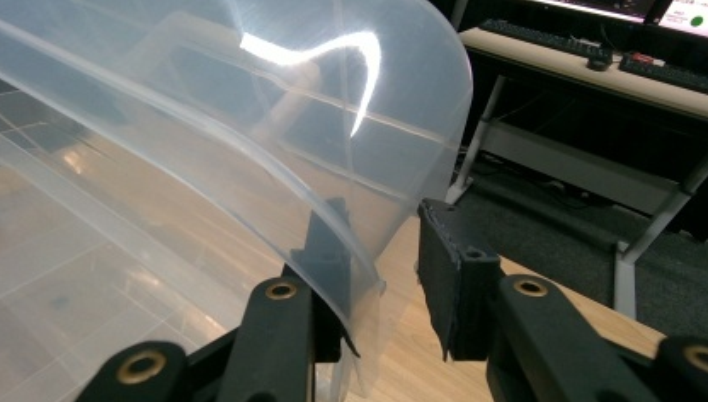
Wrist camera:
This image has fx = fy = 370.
Query: How far off is pixel column 593, row 290 from whoever took this picture?
Result: 4.6 feet
Query: What's the distance to pixel column 557, row 135 from the camera position?
Result: 5.9 feet
Query: how far away is pixel column 649, row 290 from the camera in this shot
Result: 4.8 feet
Query: what is distance of pixel column 501, row 34 to the camera
Result: 4.1 feet
